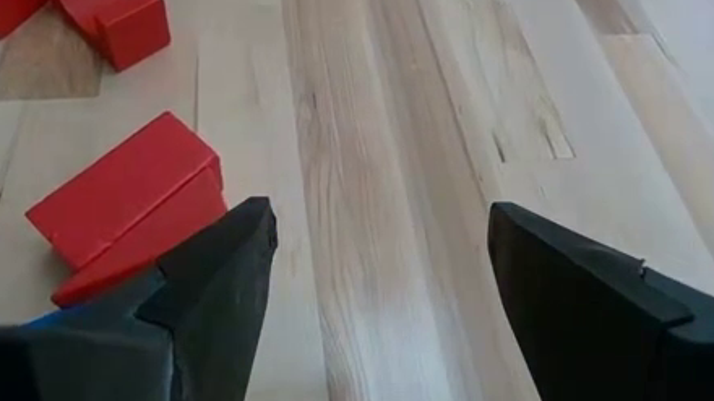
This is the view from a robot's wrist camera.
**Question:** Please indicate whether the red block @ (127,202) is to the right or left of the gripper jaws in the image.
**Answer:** left

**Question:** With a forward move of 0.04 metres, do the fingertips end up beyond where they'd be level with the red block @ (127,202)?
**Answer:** No.

